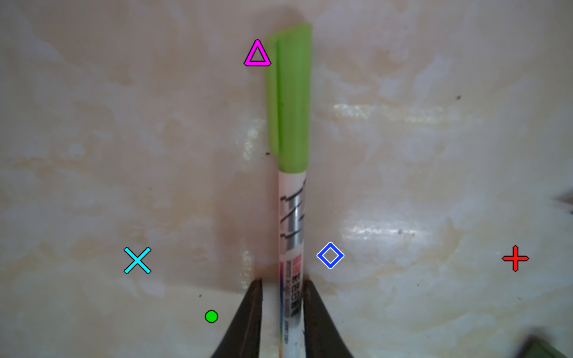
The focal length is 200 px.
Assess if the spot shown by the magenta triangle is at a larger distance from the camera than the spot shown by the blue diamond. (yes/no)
no
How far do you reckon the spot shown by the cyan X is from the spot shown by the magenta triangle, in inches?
Around 4.0 inches.
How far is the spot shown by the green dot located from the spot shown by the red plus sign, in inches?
Approximately 5.7 inches.
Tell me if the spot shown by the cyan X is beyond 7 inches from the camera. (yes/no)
no
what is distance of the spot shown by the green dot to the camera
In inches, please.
Somewhere near 4.1 inches.
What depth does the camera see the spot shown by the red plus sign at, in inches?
Somewhere near 3.4 inches.
